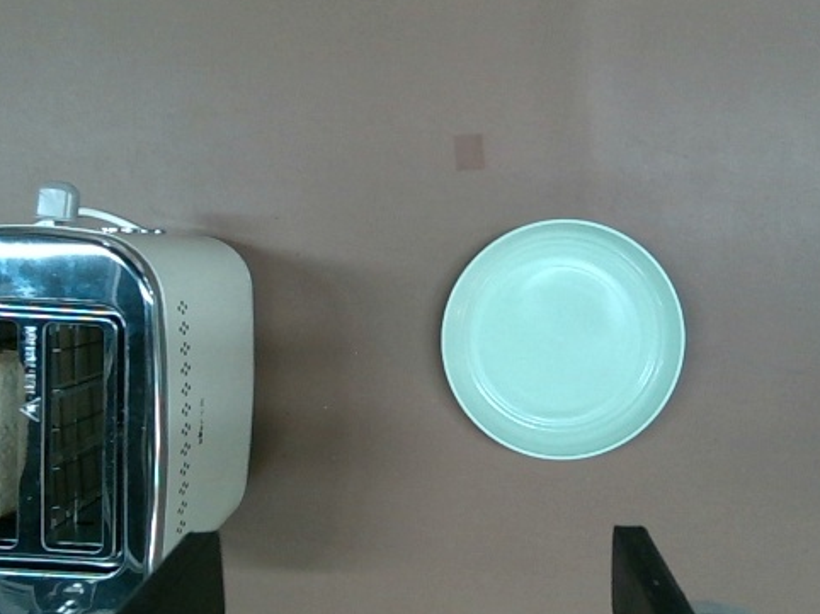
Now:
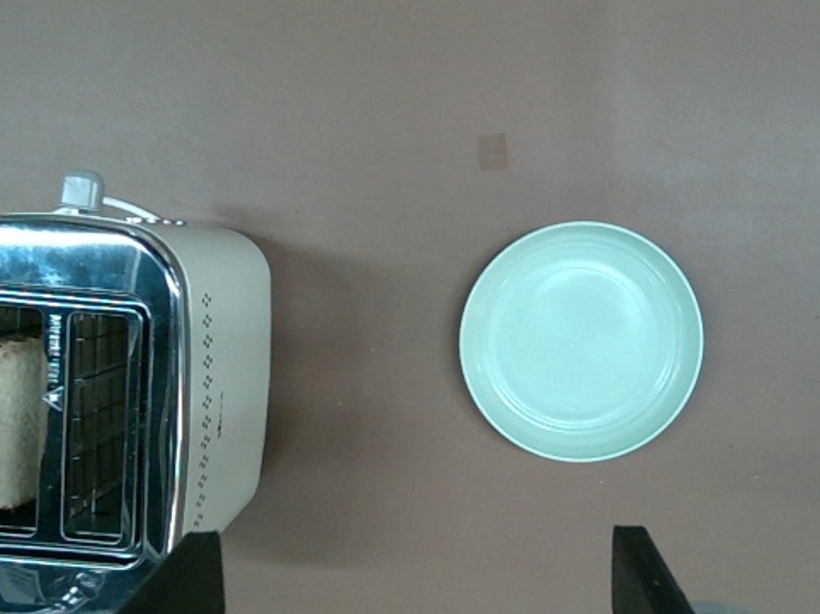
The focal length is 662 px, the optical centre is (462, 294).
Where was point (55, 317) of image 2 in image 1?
[30, 328]
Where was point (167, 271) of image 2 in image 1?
[141, 280]
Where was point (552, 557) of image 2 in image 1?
[541, 555]
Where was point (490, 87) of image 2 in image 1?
[466, 88]
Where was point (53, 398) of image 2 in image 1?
[31, 409]
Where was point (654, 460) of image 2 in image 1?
[640, 455]
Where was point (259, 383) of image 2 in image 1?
[242, 389]
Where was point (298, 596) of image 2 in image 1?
[289, 601]
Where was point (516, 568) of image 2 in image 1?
[505, 568]
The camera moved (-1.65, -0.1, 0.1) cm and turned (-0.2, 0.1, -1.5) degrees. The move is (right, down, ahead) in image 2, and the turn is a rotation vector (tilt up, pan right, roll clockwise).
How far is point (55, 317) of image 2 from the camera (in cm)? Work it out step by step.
Same point in image 1: (30, 328)
Lens distortion: small
Without the rotation = (30, 328) rotated by (0.2, -0.1, 1.5) degrees = (28, 314)
Shift in x = 28 - 55 = -27 px
Pixels from centre = 28 - 462 = -434 px
Depth = (focal length * move right - pixels from centre * move ahead) / shift = (662 * (-1.65) - (-434) * 0.1) / (-27) = (-1092.3 - (-43.4)) / (-27) = -1048.9 / (-27) = 38.8 cm
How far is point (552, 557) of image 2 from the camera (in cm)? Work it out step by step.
Same point in image 1: (541, 555)
Lens distortion: small
Without the rotation = (541, 555) rotated by (0.2, -0.1, 1.5) degrees = (533, 554)
Shift in x = 533 - 552 = -19 px
Pixels from centre = 533 - 462 = 71 px
Depth = (focal length * move right - pixels from centre * move ahead) / shift = (662 * (-1.65) - 71 * 0.1) / (-19) = (-1092.3 - 7.1) / (-19) = -1099.4 / (-19) = 57.9 cm
